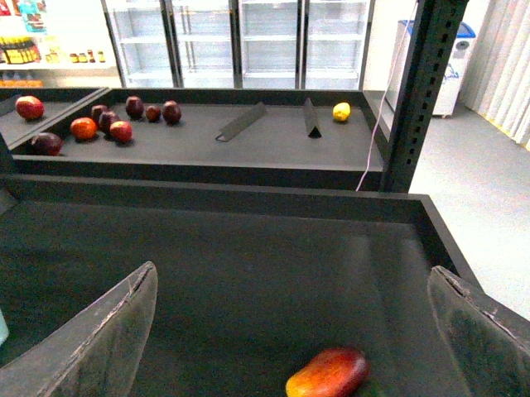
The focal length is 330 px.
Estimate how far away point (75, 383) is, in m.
0.063
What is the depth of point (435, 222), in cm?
69.5
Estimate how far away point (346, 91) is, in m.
1.499
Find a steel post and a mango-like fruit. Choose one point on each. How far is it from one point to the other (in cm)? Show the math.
Steel post: pixel (422, 92), depth ≈ 65.3 cm
Mango-like fruit: pixel (327, 375), depth ≈ 43.8 cm
Difference across the image ≈ 50.7 cm
Depth difference = 65.3 - 43.8 = 21.5 cm
Total distance = √(difference across the image² + depth difference²) = √(50.7² + 21.5²) = 55.1 cm
